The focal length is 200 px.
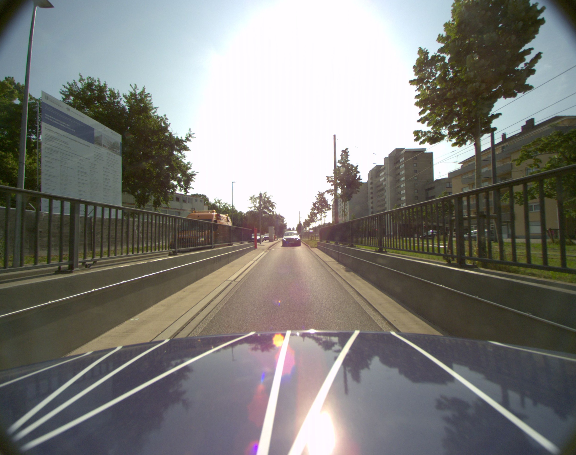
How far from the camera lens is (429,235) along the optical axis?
3.33 metres

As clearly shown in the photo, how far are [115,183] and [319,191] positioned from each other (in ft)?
61.8

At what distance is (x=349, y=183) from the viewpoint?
13.6 m

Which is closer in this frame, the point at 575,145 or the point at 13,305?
the point at 13,305

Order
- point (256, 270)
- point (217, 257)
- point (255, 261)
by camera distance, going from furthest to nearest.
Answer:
point (255, 261), point (256, 270), point (217, 257)

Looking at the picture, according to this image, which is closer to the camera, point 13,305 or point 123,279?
point 13,305

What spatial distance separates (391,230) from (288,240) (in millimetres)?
14753

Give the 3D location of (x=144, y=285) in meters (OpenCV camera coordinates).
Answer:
(-2.76, 1.05, 3.86)

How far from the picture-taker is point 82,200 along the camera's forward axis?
511 inches

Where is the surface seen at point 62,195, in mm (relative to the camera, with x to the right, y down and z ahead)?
(-13335, -2035, 11889)

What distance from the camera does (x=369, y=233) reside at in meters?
5.96

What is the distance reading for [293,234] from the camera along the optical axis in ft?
73.5

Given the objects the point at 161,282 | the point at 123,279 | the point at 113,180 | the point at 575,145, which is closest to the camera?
the point at 123,279

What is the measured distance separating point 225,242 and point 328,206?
1650cm

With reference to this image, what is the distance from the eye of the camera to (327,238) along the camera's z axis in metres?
12.7

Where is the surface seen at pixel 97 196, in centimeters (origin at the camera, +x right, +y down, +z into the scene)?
(-1327, -231, 1398)

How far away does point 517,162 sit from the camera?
27.1 metres

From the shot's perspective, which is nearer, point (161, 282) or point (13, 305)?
point (13, 305)

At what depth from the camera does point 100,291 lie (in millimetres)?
2941

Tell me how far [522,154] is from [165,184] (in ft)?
151

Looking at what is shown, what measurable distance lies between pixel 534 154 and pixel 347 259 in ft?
123

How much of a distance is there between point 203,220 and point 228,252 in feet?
12.3

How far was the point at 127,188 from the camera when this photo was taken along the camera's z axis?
26.7 metres
